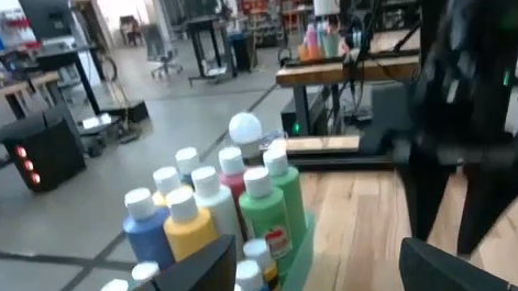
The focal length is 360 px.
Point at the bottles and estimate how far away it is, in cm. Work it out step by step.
Position in the image: (222, 216)
Endpoints: (194, 170), (242, 236)
Apparent size = sqrt((242 - 194)^2 + (236 - 170)^2) = 82 px
True size: about 9.7 cm
Depth = focal length * true size / apparent size = 360 * 9.7 / 82 = 42.6 cm
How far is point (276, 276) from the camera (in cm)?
38.1
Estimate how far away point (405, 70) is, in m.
1.461
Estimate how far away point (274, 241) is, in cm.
38.6
